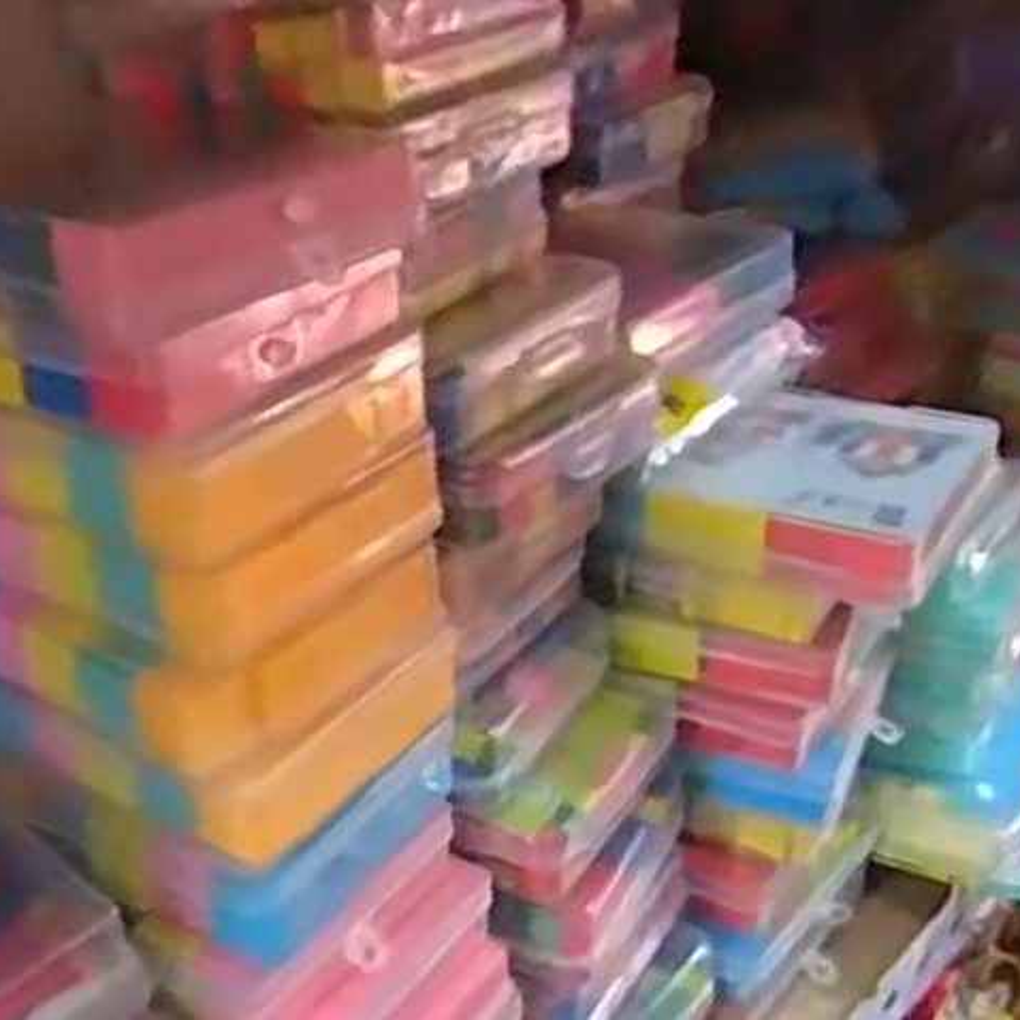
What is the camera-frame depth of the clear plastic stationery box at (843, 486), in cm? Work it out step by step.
Edges: (653, 472), (966, 520)
Real size across the view ≈ 10.2 cm
Size in the image = √((966 - 653)² + (520 - 472)²) = 317 px
Focal length ≈ 1420 px
Depth = focal length × real size / size in the image = 1420 × 10.2 / 317 = 45.7 cm
